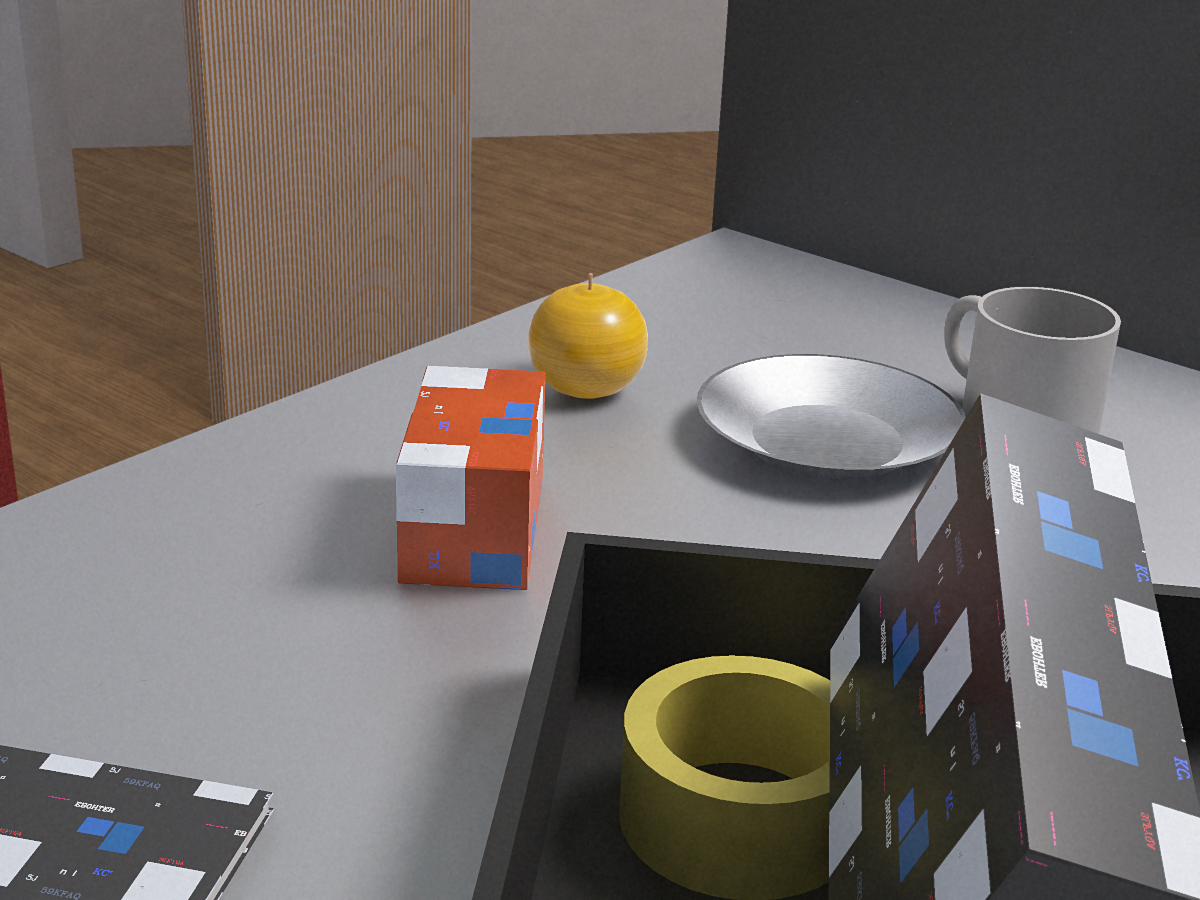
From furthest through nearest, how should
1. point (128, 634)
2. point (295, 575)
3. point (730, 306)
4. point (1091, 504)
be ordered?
point (730, 306), point (295, 575), point (128, 634), point (1091, 504)

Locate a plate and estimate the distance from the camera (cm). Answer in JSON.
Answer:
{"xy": [830, 414], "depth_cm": 107.9}

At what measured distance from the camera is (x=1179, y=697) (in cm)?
78.0

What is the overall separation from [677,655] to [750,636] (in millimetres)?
36

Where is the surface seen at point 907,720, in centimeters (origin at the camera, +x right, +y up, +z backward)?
(10.9, -9.6, -60.0)

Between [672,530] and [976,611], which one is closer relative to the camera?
[976,611]

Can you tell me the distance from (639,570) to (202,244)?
1954 mm

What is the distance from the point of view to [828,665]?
793mm

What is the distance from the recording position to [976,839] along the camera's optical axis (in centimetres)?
50.7

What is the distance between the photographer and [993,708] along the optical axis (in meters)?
0.527

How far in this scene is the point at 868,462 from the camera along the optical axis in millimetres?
1021

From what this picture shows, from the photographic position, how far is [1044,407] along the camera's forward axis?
40.32 inches

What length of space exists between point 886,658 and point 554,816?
165 mm

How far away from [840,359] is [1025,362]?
0.445 feet

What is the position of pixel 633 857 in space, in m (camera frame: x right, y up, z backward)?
(0.014, -0.167, -0.694)

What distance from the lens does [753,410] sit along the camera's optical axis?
1.073 m

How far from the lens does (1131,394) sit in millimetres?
1135

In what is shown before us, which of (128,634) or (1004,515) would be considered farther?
(128,634)
